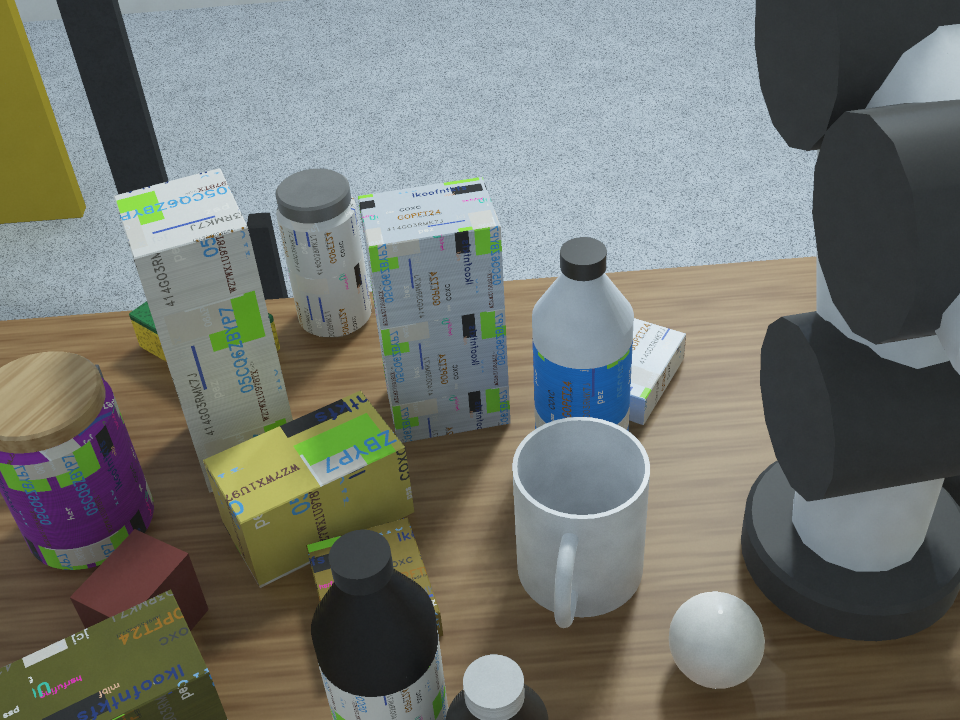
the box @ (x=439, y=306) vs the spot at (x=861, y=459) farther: The box @ (x=439, y=306).
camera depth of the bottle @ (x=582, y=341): 73.9cm.
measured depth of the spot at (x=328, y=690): 59.5cm.
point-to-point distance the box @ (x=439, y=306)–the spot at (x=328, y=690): 28.2cm.
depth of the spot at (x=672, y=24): 328.2cm.
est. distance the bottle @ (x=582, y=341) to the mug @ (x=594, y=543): 13.5cm.
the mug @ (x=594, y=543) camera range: 68.3cm.
